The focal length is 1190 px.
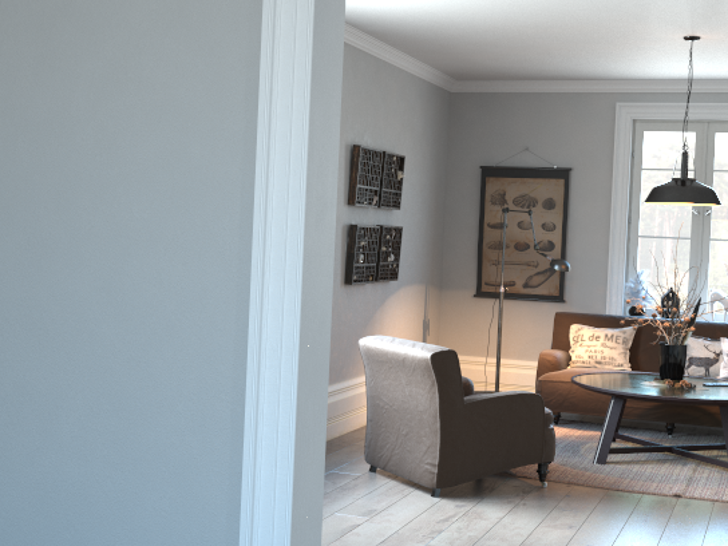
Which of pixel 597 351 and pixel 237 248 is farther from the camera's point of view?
pixel 597 351

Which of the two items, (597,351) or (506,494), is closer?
(506,494)

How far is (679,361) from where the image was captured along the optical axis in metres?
7.69

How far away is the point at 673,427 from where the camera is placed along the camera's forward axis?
862 centimetres

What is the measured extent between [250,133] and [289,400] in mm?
709

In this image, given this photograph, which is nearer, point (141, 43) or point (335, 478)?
point (141, 43)

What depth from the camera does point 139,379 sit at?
3241 millimetres

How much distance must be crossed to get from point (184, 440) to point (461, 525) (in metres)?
2.83

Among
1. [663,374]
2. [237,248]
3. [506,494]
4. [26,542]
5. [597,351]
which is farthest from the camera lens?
[597,351]

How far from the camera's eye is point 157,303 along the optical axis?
10.6ft

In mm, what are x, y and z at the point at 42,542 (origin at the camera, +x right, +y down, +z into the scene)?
(-913, 765, 3357)

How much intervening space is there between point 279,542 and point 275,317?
1.92 ft

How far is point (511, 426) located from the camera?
650 cm

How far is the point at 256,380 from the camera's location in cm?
308

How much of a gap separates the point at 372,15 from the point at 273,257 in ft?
14.9

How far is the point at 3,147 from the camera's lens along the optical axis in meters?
3.38

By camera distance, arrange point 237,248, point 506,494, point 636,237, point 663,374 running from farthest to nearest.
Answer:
point 636,237 > point 663,374 > point 506,494 > point 237,248

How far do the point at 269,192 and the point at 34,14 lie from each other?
91cm

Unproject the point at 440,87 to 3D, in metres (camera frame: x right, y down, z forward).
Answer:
(0.65, -1.58, 10.09)

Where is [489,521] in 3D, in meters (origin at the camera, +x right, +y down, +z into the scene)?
(0.61, 1.22, 5.86)

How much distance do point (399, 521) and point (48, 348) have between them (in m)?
2.83

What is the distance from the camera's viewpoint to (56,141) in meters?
3.32

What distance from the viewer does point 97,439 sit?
329 centimetres
